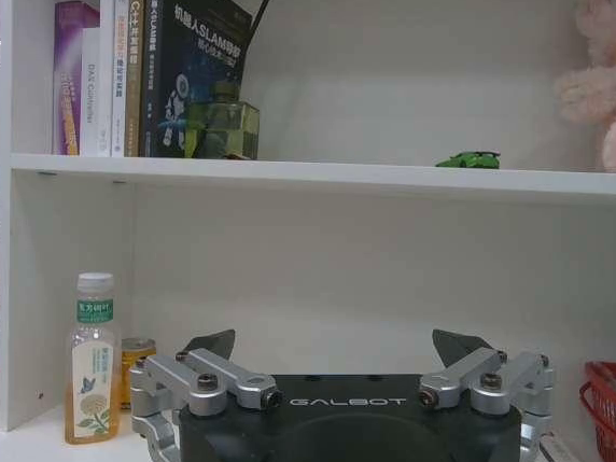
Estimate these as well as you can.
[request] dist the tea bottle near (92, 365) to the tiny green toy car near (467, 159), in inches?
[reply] Roughly 19.0 inches in a straight line.
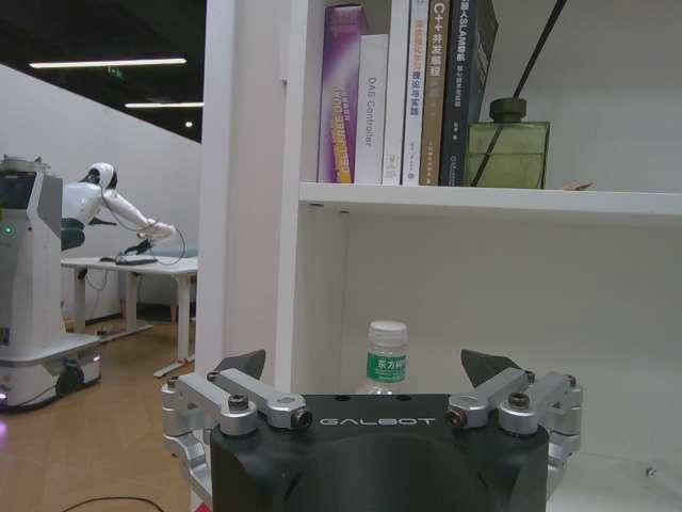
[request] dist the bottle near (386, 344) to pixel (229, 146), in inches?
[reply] Roughly 17.5 inches in a straight line.
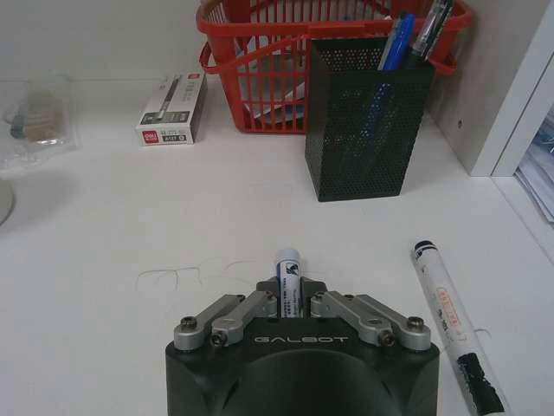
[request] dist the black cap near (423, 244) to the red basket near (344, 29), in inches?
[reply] Roughly 7.1 inches in a straight line.
